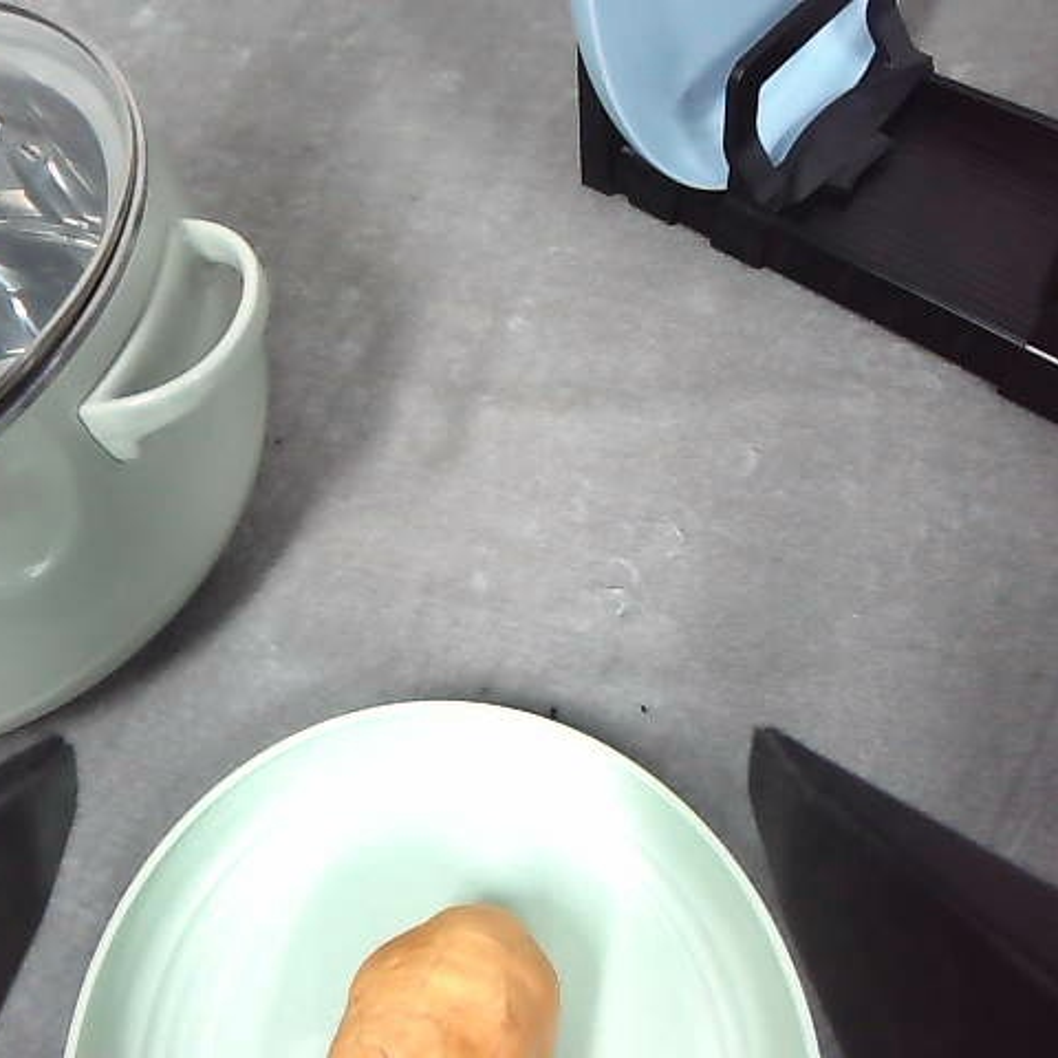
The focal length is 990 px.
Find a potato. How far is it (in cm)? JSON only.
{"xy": [466, 986], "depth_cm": 24.0}
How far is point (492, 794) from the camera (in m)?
0.310
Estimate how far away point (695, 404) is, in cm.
37.8
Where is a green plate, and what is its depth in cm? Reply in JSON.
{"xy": [391, 814], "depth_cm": 31.3}
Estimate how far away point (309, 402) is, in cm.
40.9
